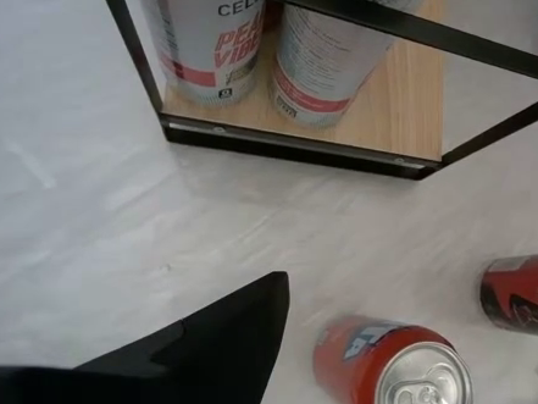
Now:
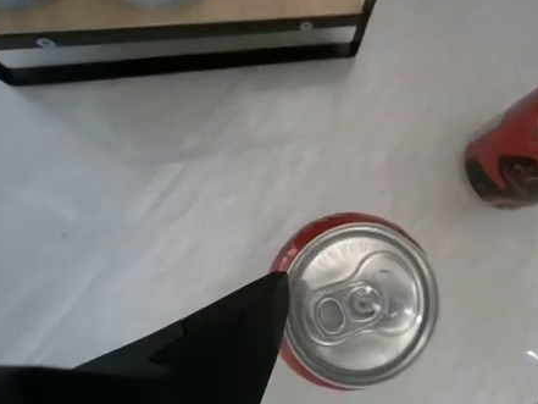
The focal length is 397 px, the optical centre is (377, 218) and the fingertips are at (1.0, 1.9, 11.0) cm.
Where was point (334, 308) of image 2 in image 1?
[409, 397]
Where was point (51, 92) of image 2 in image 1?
[194, 150]
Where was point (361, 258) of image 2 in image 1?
[431, 366]
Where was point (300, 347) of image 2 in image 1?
out of view
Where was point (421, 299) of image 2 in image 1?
[459, 403]
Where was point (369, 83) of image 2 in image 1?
[422, 204]
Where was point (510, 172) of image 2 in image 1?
[517, 308]
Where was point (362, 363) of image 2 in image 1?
out of view
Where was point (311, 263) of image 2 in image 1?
[401, 363]
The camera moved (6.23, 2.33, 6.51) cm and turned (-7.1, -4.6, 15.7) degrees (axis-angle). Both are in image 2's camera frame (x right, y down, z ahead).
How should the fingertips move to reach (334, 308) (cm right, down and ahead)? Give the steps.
In image 1: (409, 397)
Lens distortion: small
With the camera's turn undone = (409, 397) rotated by (7.1, 4.6, -15.7) degrees = (478, 324)
Shift in x = 478 - 334 = 144 px
Pixels from centre = 478 - 377 = 101 px
Depth = (focal length × move right - pixels from centre × move ahead) / shift = (397 × 6.23 - 101 × 6.51) / 144 = (2473.31 - 657.51) / 144 = 1815.8 / 144 = 12.6 cm
Right of the camera = (x - centre x) × depth / focal length = (334 - 377) × 12.6 / 397 = -1.4 cm
Down from the camera = (y - centre y) × depth / focal length = (308 - 218) × 12.6 / 397 = 2.9 cm
Offset = (right, down, depth) - fingertips = (-1.4, 2.9, 12.6) - (1.0, 1.9, 11.0) = (-2.4, 1.0, 1.6) cm
Would the fingertips close on that exact spot? maybe
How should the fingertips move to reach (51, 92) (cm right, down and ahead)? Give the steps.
In image 1: (194, 150)
Lens distortion: small
With the camera's turn undone = (194, 150) rotated by (7.1, 4.6, -15.7) degrees = (210, 150)
Shift in x = 210 - 51 = 159 px
Pixels from centre = 210 - 377 = -167 px
Depth = (focal length × move right - pixels from centre × move ahead) / shift = (397 × 6.23 - (-167) × 6.51) / 159 = (2473.31 - (-1087.17)) / 159 = 3560.48 / 159 = 22.4 cm
Right of the camera ≈ -18.7 cm
Down from the camera ≈ -7.3 cm
Offset = (right, down, depth) - fingertips = (-18.7, -7.3, 22.4) - (1.0, 1.9, 11.0) = (-19.7, -9.2, 11.4) cm
Would the fingertips close on that exact spot? no
